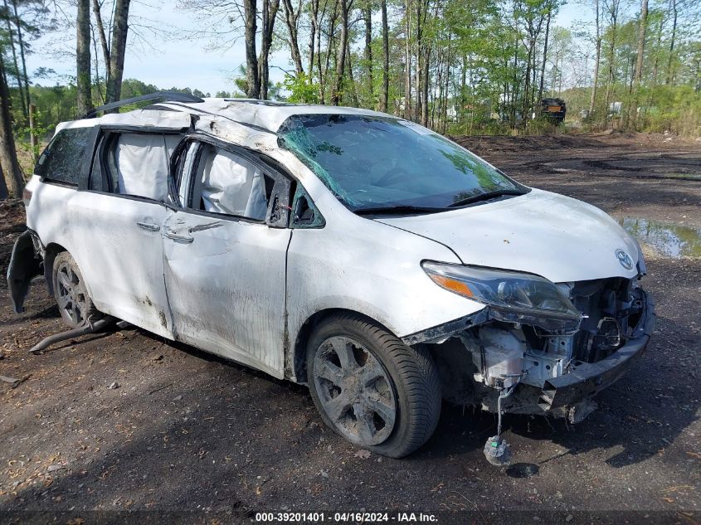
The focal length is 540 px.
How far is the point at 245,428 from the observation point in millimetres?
3340

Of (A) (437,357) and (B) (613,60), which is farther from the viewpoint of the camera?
(B) (613,60)

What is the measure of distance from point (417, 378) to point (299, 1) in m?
23.0

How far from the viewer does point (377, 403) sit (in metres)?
2.91

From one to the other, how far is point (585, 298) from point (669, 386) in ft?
4.38

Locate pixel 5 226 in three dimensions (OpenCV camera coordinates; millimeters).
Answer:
(-5414, -560, 8547)

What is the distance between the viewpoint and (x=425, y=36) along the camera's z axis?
79.5ft

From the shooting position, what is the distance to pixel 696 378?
149 inches

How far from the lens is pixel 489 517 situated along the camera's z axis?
2.51 m

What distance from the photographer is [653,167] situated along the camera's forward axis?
56.9 ft

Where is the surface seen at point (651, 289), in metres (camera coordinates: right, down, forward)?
(3.16, 0.28, 5.71)

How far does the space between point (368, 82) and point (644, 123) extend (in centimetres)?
1859

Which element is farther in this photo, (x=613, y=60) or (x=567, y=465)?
(x=613, y=60)

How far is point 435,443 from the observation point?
309 centimetres

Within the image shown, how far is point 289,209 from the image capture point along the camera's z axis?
10.4ft

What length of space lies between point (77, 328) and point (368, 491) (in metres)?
3.34

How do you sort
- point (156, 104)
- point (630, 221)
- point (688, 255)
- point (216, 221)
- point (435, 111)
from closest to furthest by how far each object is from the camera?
point (216, 221) → point (156, 104) → point (688, 255) → point (630, 221) → point (435, 111)

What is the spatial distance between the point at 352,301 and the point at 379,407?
599mm

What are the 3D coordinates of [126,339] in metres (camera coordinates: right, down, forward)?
(-2.00, 0.69, 4.87)

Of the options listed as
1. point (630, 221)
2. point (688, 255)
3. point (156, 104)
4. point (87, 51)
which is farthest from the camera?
point (87, 51)

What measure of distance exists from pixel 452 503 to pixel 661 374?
2141mm

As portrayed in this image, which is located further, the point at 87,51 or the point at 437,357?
the point at 87,51

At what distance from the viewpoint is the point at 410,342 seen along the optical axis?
2.61 meters
